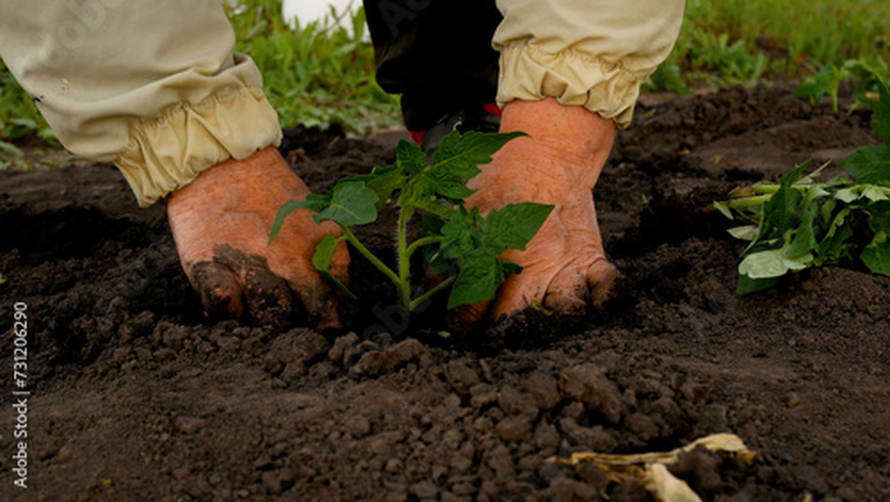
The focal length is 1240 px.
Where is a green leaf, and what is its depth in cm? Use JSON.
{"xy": [469, 152], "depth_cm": 71.9}
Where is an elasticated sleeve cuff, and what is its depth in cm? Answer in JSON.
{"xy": [196, 141], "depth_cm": 80.3}
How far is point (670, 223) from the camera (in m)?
0.887
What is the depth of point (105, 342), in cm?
76.9
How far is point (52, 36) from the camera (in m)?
0.766
